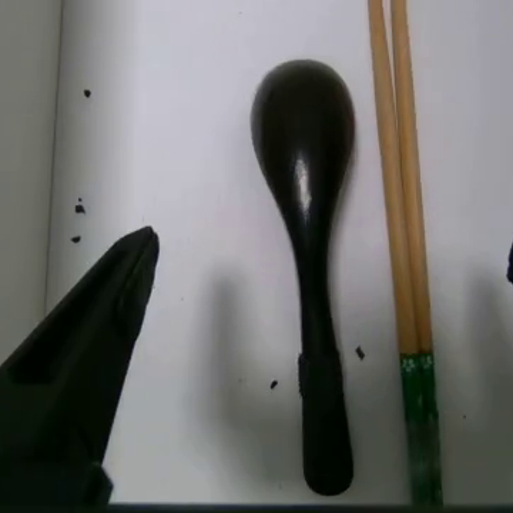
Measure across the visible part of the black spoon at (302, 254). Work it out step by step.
Real size: about 15.2 cm
Opposite edges: (302, 60), (302, 460)
Apparent size = 460 - 60 = 400 px
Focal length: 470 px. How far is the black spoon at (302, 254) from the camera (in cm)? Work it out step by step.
Distance from the camera = focal length * real size / apparent size = 470 * 15.2 / 400 = 17.9 cm
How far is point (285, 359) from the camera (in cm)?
18.6
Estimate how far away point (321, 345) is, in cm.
17.3
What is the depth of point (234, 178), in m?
0.188
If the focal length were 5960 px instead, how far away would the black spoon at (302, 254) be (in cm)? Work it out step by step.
Distance from the camera = focal length * real size / apparent size = 5960 * 15.2 / 400 = 226.5 cm
